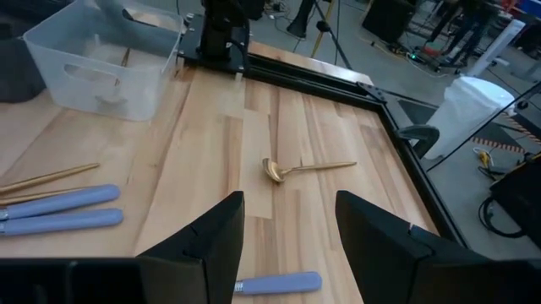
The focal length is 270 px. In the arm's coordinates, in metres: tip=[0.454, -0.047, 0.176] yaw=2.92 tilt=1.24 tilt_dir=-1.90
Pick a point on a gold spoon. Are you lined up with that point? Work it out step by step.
Gold spoon: pixel (306, 169)
Spot straight below the gripper: below the image
Gap right in the image ~ 0.098 m
Gap up in the image ~ 0.215 m
Image right, in the arm's axes = (cos(yaw), sin(yaw)) = (cos(2.92), sin(2.92)) = (-0.976, 0.220)
Image up, in the arm's axes = (-sin(yaw), cos(yaw)) = (-0.220, -0.976)
Move = gap right * image right + gap up * image up = 0.098 * (-0.976, 0.220) + 0.215 * (-0.220, -0.976) = (-0.143, -0.188) m
Goal = tip + move = (0.454, -0.047) + (-0.143, -0.188) = (0.311, -0.235) m
Distance to move = sqrt((-0.143)**2 + (-0.188)**2) = 0.236 m
Lined up (within 0.02 m)? 0.236 >= 0.02, so no
